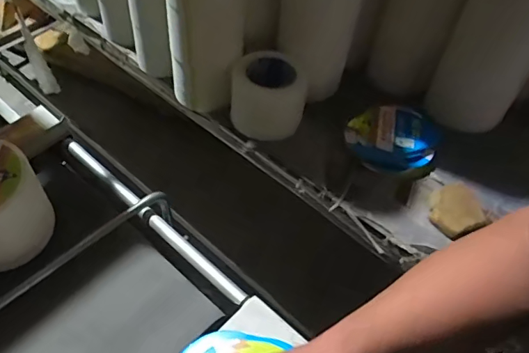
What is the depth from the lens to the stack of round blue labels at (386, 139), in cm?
78.9
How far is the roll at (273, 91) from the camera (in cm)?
82.7
